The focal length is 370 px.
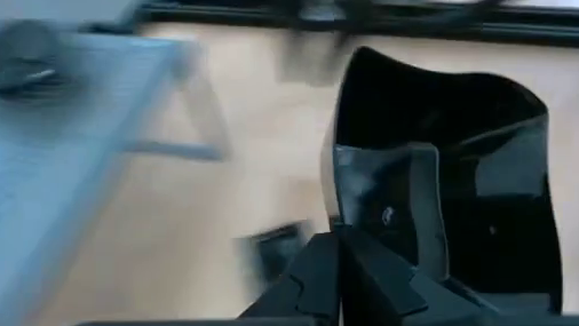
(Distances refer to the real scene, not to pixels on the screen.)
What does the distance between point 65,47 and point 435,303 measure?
31.7cm

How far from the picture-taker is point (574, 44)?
51.9cm

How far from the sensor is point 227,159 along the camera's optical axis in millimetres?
438

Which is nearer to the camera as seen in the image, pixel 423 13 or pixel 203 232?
pixel 203 232

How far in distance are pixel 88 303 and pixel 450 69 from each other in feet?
1.70

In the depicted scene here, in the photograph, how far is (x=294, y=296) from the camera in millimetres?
64

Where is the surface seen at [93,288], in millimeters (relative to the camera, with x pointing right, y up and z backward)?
(-183, -118, -347)

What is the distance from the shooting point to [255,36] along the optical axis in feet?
1.97

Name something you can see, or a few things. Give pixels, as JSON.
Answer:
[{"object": "glossy black plate", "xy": [469, 169]}]

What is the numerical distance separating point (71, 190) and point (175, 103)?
0.988 ft

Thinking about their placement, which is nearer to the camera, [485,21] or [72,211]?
[72,211]

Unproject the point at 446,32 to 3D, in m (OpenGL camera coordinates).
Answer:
(0.245, 0.203, -0.572)

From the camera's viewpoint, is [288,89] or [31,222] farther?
[288,89]

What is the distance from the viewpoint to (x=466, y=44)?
1.811ft

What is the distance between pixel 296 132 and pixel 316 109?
4.9cm

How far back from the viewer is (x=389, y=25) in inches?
22.79

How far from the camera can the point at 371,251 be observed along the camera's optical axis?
84 millimetres

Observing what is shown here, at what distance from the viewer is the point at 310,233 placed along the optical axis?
1.195ft
